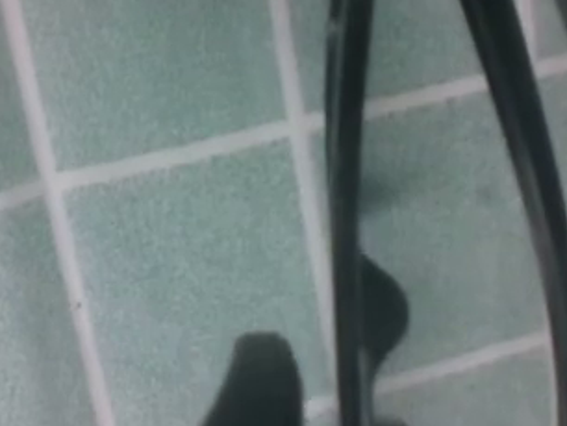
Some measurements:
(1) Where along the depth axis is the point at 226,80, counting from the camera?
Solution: 18.1 cm
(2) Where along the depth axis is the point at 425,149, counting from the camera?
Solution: 19.3 cm
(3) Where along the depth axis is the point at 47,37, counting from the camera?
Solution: 17.1 cm
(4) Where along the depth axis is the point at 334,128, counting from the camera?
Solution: 18.7 cm
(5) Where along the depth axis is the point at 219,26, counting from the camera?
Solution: 17.8 cm
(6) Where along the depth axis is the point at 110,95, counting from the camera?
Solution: 17.6 cm
